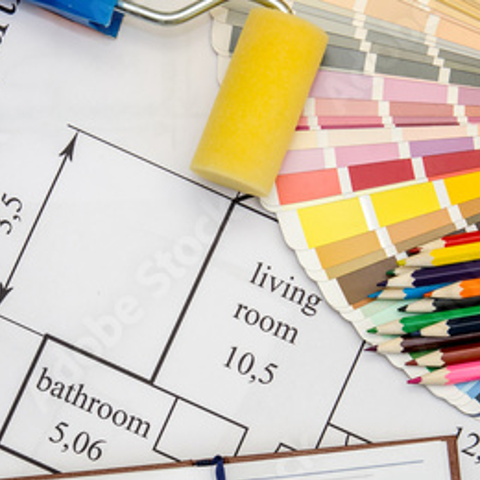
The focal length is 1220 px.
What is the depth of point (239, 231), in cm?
52.7
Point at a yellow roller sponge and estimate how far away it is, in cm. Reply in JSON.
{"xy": [259, 102], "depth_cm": 50.0}
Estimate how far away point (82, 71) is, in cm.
53.0
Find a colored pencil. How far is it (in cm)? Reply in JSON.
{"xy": [405, 292], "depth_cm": 51.4}
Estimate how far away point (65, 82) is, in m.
0.529
